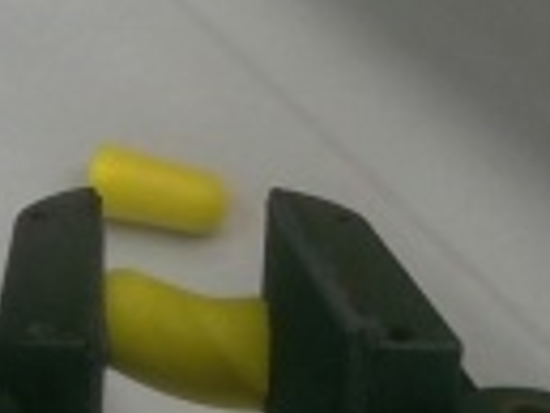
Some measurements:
**Question:** Estimate how far from the lens the small yellow foam plug at (181, 342) is.
**Answer:** 89 millimetres

**Question:** Work out whether the spot at pixel (112, 406) or the spot at pixel (381, 278) is the more distant one.
**Answer:** the spot at pixel (112, 406)

**Question:** I'd like the distance from the camera to the spot at pixel (518, 283).
**Answer:** 171 millimetres

**Question:** Would you say the spot at pixel (181, 172) is behind the spot at pixel (313, 253), depth-wise, from the camera's view?
**Answer:** yes

